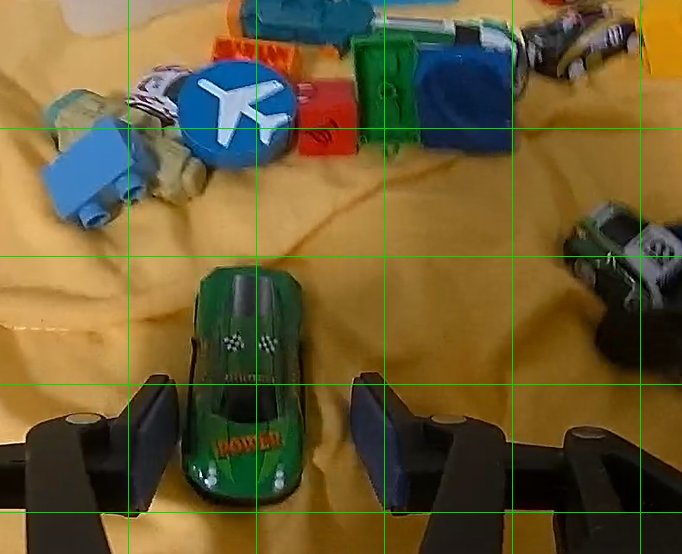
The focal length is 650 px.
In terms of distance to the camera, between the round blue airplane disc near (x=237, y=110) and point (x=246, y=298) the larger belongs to the round blue airplane disc near (x=237, y=110).
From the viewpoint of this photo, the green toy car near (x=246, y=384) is fourteen centimetres away.
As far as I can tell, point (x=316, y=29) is twenty-four centimetres from the camera.
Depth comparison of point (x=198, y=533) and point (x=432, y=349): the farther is point (x=432, y=349).
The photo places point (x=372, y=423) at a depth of twelve centimetres.
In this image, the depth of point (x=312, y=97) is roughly twenty centimetres.
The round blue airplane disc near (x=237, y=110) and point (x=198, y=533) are twelve centimetres apart.
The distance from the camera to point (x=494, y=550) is seven centimetres.
